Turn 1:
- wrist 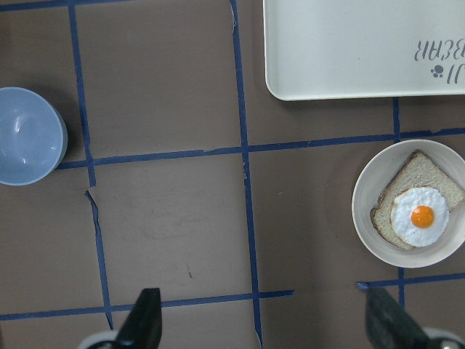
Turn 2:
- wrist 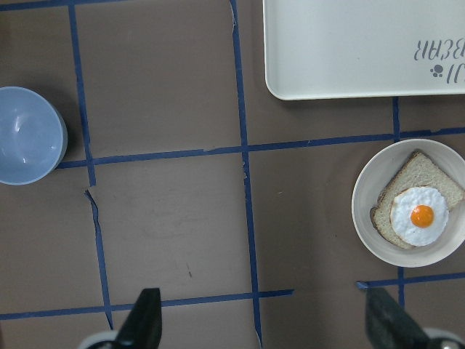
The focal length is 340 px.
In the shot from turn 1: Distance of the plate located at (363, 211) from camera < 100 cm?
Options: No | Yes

Yes

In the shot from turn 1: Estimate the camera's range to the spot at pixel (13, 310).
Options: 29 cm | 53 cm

53 cm

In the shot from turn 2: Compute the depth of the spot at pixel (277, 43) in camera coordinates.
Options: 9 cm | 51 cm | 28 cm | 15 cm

51 cm

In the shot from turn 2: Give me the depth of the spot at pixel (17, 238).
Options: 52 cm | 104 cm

52 cm

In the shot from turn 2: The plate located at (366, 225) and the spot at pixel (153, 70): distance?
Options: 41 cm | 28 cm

41 cm

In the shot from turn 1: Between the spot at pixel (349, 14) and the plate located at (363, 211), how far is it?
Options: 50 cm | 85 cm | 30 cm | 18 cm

30 cm

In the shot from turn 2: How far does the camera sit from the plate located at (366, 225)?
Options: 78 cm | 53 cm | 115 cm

53 cm

